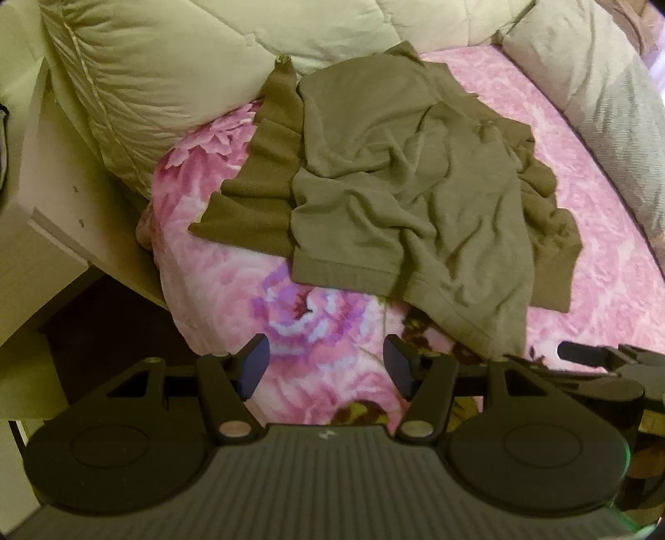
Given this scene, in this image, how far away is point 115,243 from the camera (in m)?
0.386

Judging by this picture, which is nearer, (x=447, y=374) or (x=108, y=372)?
(x=447, y=374)

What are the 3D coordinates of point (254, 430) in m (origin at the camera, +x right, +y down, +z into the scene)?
(-0.016, 0.036, 0.060)

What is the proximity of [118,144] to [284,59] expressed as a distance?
0.284m

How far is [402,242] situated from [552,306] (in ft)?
0.720

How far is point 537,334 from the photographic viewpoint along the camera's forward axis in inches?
11.63

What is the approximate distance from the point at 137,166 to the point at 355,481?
1.740 ft

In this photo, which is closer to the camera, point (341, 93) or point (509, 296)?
point (509, 296)

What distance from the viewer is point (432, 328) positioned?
0.950 ft

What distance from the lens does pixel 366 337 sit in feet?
0.915

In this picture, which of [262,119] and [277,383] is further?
[262,119]

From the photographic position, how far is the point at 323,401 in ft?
0.843

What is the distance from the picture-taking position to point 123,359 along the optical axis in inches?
27.91

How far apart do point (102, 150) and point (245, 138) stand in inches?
12.36

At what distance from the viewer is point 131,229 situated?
1.634 feet

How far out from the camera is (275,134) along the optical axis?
334 millimetres

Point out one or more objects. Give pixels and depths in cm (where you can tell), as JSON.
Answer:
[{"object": "cream quilted duvet", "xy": [175, 71], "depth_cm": 27.7}, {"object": "grey-white pillow", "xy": [603, 100]}, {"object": "pink floral bedspread", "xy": [316, 324], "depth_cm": 28.0}, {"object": "olive-green garment", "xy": [399, 191], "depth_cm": 31.2}]

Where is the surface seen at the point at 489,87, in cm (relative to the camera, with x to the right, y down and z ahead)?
(31.1, -34.0, 45.9)
